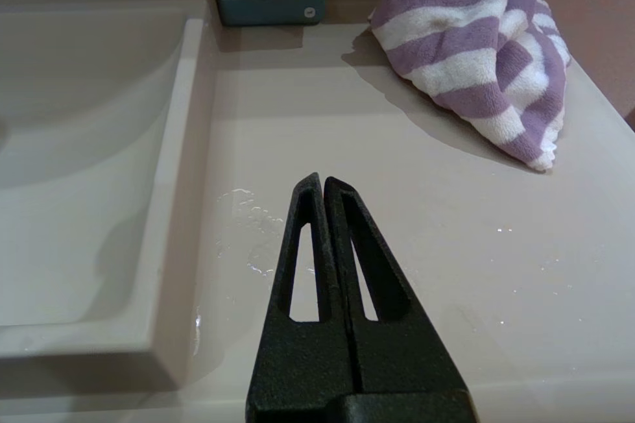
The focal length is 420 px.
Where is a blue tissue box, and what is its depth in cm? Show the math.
Location: (246, 10)
Edge pixels: (216, 0), (325, 0)
Size in the image = 325 − 216 = 109 px
Actual size ≈ 11.1 cm
Depth = focal length × actual size ÷ size in the image = 420 × 11.1 ÷ 109 = 42.8 cm
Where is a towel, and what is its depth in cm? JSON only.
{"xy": [465, 32], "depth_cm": 32.3}
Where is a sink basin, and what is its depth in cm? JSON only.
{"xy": [35, 276], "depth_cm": 31.3}
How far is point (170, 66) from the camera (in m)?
0.375
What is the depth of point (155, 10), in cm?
37.1
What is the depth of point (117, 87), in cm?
39.5
